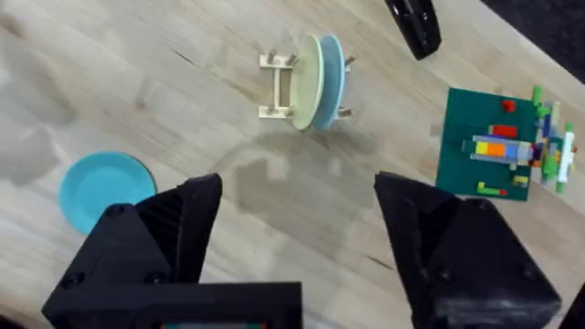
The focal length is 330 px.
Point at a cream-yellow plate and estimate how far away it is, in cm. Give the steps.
Location: (307, 68)
Opposite edges: (303, 129), (310, 34)
Span in pixels = √((310 - 303)² + (129 - 34)²) = 95 px
Actual span ≈ 11.1 cm
Distance = focal length · actual span / span in pixels = 330 · 11.1 / 95 = 38.6 cm
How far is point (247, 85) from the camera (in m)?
0.459
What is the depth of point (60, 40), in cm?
41.8
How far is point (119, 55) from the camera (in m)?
0.430
